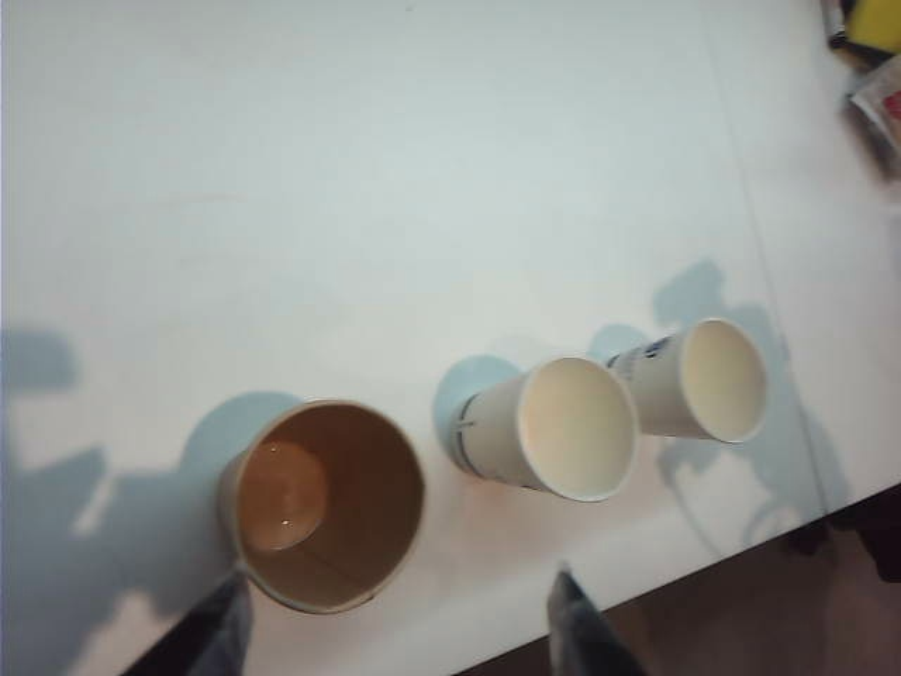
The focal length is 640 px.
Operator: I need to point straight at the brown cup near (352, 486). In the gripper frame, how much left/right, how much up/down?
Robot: left: 4.5 cm; down: 13.1 cm
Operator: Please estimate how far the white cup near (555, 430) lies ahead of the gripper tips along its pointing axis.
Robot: 19.5 cm
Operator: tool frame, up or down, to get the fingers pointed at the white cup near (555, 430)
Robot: down
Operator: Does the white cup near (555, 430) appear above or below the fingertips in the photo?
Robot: above
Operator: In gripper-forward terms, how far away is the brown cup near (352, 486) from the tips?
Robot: 17.0 cm
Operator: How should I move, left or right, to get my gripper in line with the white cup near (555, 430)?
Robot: right
